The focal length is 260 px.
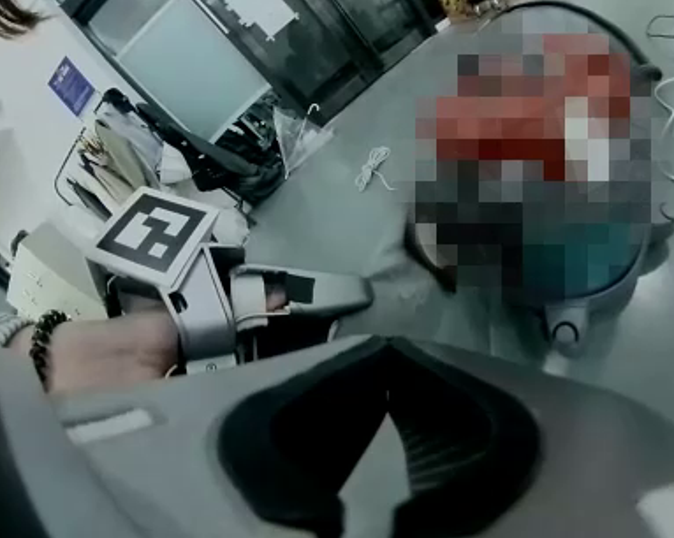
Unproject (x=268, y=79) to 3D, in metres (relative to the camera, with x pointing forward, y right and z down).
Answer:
(2.061, -0.708, -1.680)

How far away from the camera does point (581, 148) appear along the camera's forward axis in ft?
0.53

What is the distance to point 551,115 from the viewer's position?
0.16 m

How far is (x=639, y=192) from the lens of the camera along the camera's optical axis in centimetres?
15.9

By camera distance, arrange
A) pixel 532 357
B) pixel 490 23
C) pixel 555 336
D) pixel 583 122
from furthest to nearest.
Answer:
pixel 490 23
pixel 532 357
pixel 555 336
pixel 583 122

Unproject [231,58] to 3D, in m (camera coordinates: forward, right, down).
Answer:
(1.894, -1.045, -1.793)

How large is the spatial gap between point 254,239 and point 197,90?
152.9 cm

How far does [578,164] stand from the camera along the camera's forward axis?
17.0 centimetres

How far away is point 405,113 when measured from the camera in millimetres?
1348

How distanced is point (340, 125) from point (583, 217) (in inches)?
87.53

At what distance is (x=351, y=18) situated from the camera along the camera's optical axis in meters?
1.82

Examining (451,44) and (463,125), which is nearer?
(463,125)

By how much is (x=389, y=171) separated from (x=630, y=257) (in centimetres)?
99.5

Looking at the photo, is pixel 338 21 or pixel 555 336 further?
pixel 338 21

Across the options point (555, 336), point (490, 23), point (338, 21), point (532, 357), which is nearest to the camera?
point (555, 336)

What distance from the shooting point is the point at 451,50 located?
57.70 inches

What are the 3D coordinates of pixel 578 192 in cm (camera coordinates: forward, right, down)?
(18.3, 23.0, -6.4)

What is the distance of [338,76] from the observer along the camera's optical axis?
2160 millimetres

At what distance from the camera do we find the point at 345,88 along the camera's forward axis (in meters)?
2.25

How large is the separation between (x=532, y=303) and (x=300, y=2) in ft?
9.28

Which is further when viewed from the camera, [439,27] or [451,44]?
[439,27]

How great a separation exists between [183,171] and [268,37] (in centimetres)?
140.0

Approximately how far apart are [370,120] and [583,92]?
1.74 metres
